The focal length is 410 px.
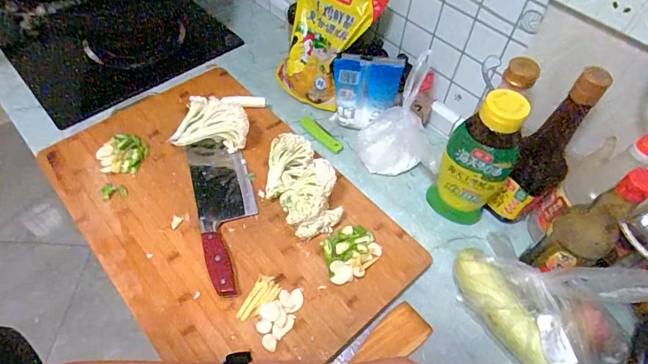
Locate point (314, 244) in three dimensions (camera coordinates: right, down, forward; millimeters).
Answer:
(-15, 93, 602)

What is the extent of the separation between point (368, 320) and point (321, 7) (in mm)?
552

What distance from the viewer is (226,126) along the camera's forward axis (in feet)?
2.153

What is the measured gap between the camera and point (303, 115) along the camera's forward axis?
79.8 centimetres

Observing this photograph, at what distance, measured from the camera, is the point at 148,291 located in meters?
0.551

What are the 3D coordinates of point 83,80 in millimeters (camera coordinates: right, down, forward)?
(-626, -264, 1061)

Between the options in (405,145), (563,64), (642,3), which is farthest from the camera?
(405,145)

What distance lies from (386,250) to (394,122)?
0.202 m

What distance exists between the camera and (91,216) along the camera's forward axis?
61.7cm

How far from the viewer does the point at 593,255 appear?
48.2cm

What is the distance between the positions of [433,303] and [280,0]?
0.764 m

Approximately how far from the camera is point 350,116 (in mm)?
748

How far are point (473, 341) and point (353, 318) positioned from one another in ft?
0.552

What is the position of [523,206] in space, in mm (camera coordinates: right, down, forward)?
(294, 36, 600)

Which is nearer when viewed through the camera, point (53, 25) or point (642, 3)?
point (642, 3)

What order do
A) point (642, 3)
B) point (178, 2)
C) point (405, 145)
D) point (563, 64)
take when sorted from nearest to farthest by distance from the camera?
point (642, 3) < point (563, 64) < point (405, 145) < point (178, 2)

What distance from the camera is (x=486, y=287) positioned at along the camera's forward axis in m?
0.536

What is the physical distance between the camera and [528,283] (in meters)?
0.499

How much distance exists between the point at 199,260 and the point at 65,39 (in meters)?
0.697

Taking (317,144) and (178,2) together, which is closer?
(317,144)

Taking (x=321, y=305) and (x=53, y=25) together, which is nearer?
(x=321, y=305)

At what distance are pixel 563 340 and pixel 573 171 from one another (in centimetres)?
22.2

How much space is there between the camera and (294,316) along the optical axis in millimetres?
534
